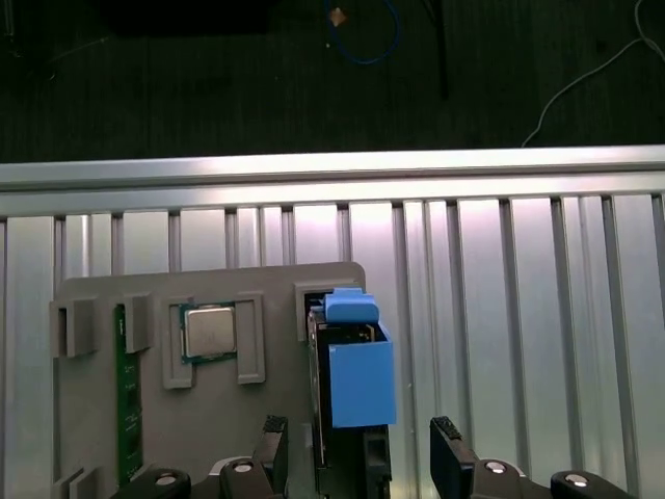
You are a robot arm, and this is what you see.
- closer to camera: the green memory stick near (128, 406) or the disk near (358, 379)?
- the disk
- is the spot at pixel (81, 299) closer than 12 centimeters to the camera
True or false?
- false
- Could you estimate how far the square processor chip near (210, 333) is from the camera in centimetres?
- about 26.6 centimeters
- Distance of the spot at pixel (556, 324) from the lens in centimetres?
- about 29.6 centimeters
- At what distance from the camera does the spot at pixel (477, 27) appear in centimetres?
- about 118.3 centimeters
